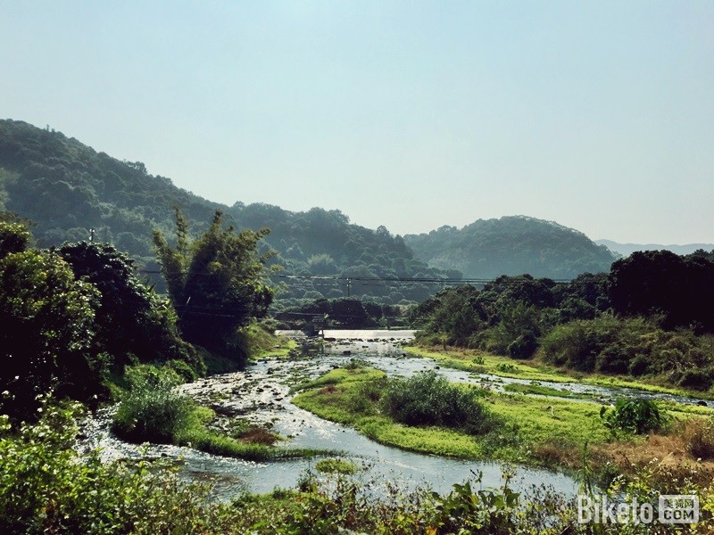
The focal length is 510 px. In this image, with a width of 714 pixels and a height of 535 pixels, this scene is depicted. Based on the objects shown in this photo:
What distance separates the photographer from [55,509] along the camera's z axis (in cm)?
1000

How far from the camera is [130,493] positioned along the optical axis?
10.4m

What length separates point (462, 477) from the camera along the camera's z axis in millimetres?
20906

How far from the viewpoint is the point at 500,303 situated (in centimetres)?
7781

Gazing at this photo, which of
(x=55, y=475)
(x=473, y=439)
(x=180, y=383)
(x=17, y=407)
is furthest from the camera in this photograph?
(x=180, y=383)

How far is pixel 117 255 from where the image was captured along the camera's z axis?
39.9 m

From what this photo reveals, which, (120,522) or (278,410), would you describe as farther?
(278,410)

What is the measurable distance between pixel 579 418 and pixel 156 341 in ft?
108

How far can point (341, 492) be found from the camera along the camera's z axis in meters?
14.7

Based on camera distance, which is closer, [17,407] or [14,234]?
[17,407]

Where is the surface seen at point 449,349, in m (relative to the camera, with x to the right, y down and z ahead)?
(13.88, 12.40, 77.25)

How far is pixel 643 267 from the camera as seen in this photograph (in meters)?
55.6

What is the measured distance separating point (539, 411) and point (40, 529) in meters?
28.5

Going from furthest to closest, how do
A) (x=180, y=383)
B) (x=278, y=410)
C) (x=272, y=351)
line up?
(x=272, y=351) > (x=180, y=383) > (x=278, y=410)

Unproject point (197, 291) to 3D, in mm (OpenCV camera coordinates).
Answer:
(-17429, 2587, 56250)

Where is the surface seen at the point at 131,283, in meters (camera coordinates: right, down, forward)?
(-17.30, 1.20, 39.47)

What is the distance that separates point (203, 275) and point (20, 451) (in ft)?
158

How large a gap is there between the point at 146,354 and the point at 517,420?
29.1m

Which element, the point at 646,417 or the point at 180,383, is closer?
the point at 646,417

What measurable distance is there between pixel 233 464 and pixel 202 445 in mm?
2813

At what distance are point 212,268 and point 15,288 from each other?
33546 mm

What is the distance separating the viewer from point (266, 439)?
26.1m

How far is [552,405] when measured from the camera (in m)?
33.8
